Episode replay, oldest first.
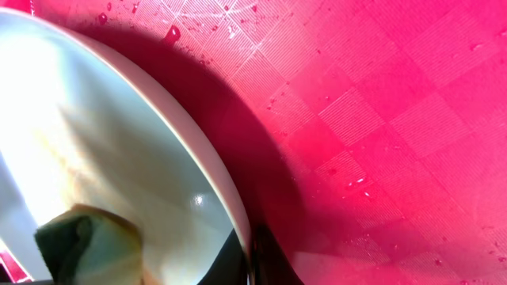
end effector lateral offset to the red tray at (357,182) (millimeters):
31 to the right
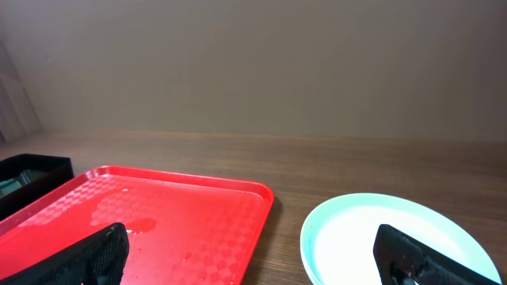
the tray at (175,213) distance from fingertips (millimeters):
333
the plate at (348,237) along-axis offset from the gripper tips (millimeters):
168
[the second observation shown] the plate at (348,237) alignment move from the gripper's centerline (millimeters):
120 to the right, 169 down
